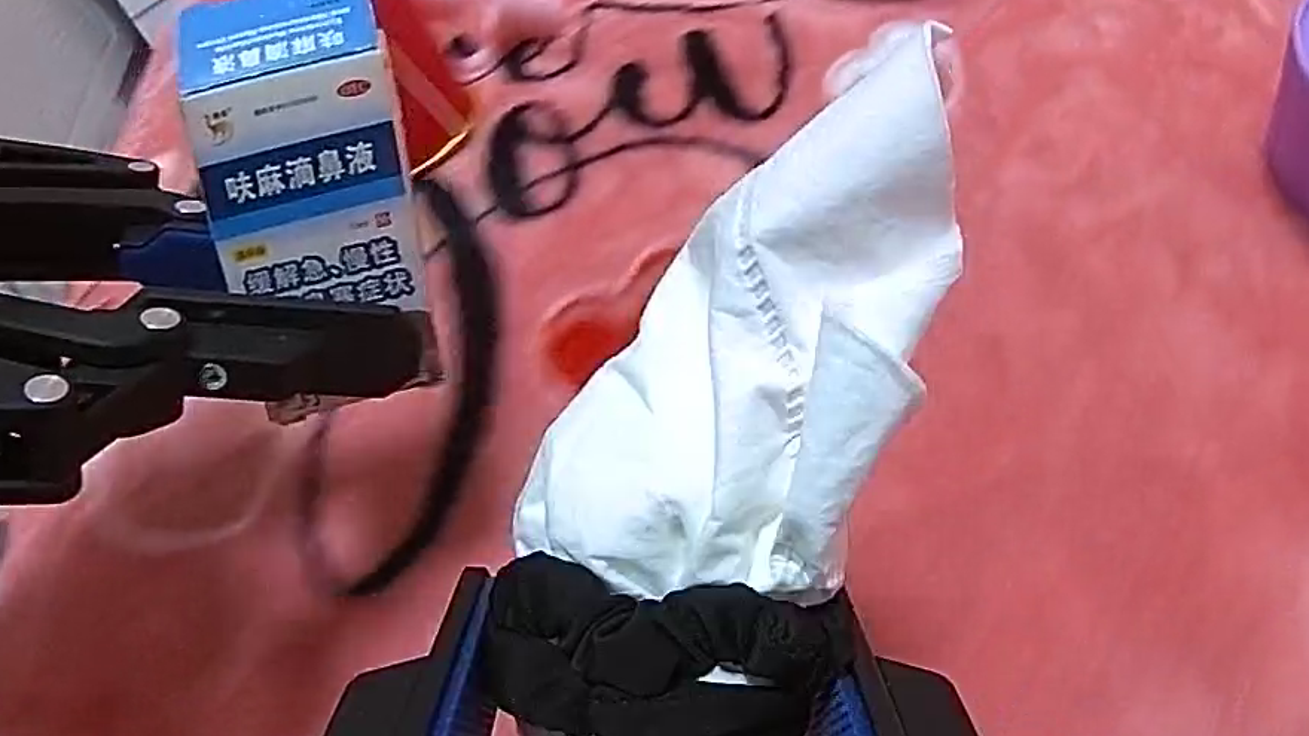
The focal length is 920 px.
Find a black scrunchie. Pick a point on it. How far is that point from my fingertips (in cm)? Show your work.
Where the fingertips would meet: at (642, 622), depth: about 12.9 cm
Black scrunchie: at (577, 657), depth: about 9.8 cm
Ahead = object depth - fingertip depth = 9.8 - 12.9 = -3.1 cm
Right of the fingertips: about -0.7 cm
Down from the fingertips: about -0.5 cm
Total distance = sqrt(ahead^2 + right^2 + down^2) = sqrt((-3.1)^2 + (-0.7)^2 + (-0.5)^2) = 3.2 cm
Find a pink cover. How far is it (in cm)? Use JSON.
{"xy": [1230, 510], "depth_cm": 16.5}
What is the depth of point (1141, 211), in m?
0.212
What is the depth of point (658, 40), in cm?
33.2
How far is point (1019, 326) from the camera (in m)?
0.205
